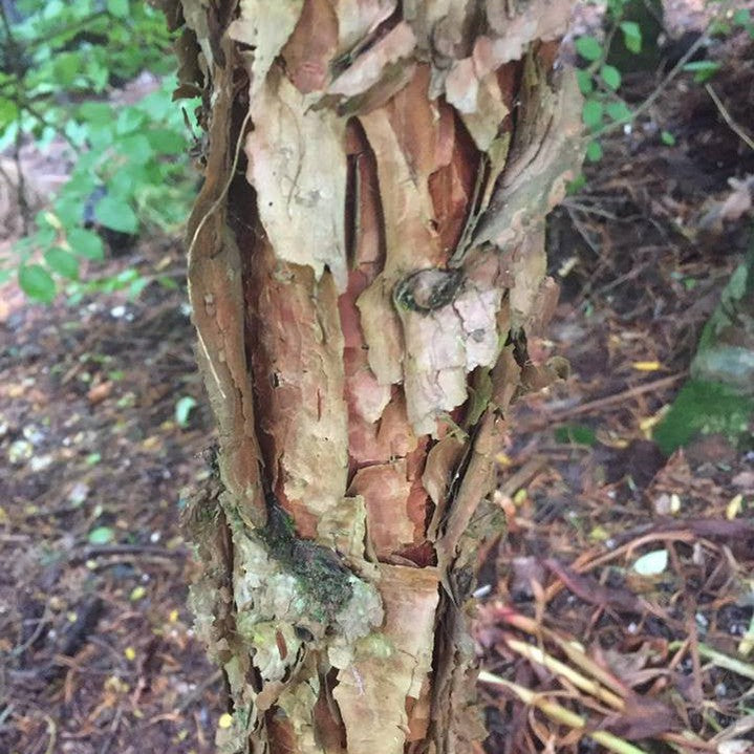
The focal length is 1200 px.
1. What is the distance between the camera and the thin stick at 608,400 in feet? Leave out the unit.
5.5
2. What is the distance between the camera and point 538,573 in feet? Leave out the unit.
4.8
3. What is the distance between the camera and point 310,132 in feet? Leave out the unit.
2.5
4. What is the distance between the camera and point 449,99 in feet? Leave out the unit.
2.5
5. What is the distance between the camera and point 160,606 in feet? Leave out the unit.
4.9
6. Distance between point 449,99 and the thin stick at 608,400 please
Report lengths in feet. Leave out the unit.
3.3
